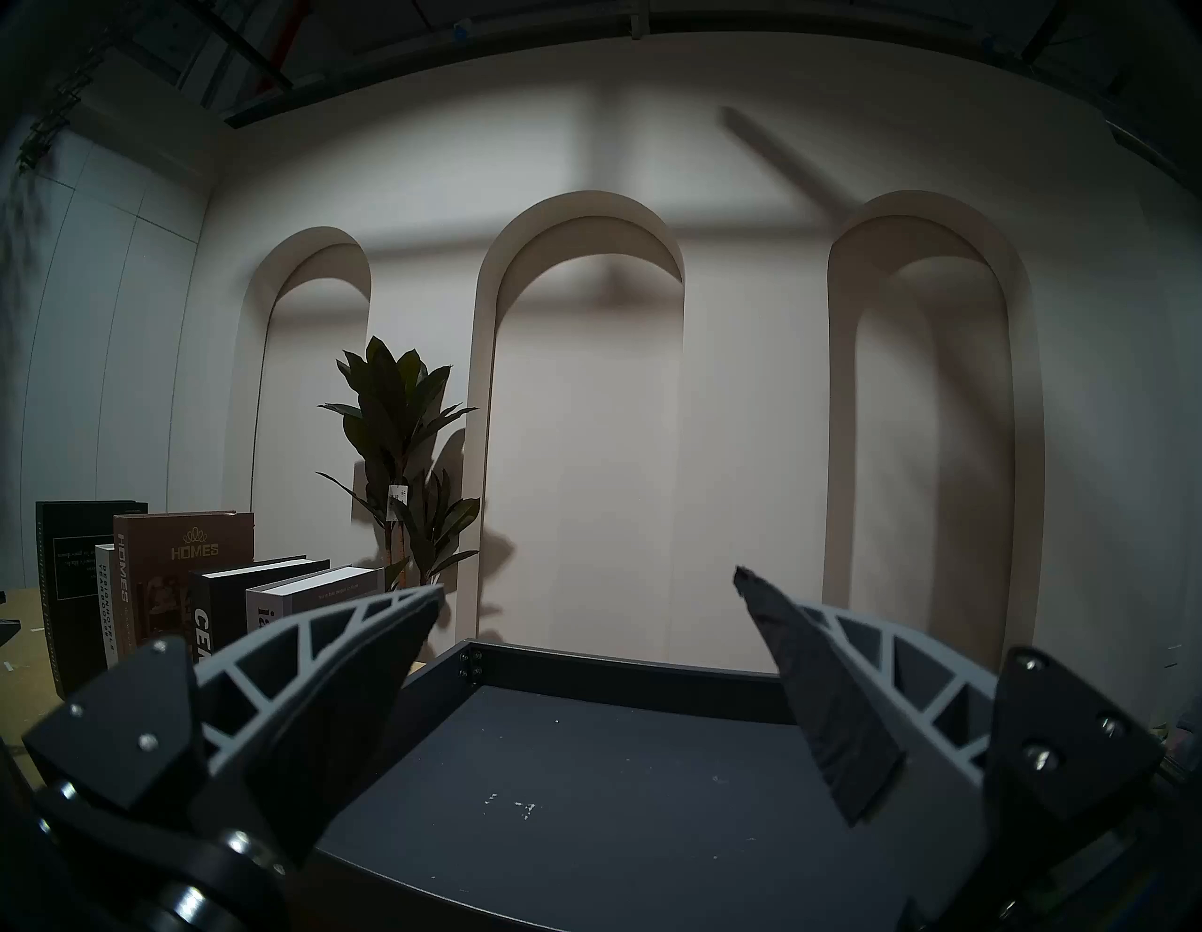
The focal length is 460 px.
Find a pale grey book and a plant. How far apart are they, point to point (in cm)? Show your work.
Pale grey book: pixel (277, 600), depth ≈ 36.9 cm
Plant: pixel (435, 519), depth ≈ 164.8 cm
Offset across the image ≈ 31.2 cm
Depth offset = 164.8 - 36.9 = 127.9 cm
Total distance = √(offset across the image² + depth offset²) = √(31.2² + 127.9²) = 131.7 cm
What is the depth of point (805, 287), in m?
1.500
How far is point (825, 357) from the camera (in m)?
1.478
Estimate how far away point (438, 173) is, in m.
1.794
